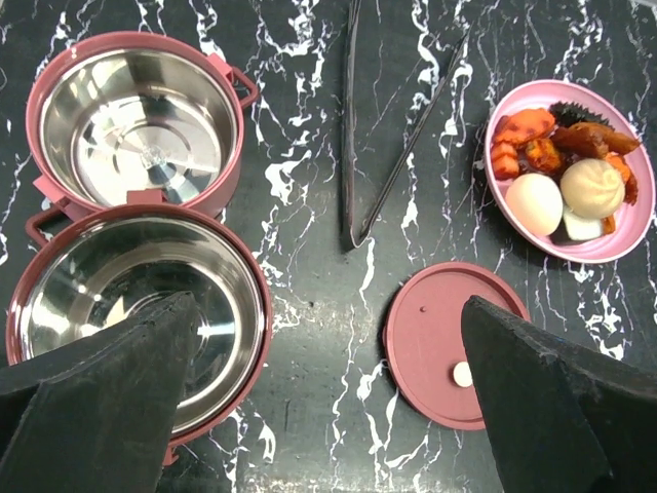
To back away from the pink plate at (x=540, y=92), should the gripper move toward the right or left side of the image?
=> Left
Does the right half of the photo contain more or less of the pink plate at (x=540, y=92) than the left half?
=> More
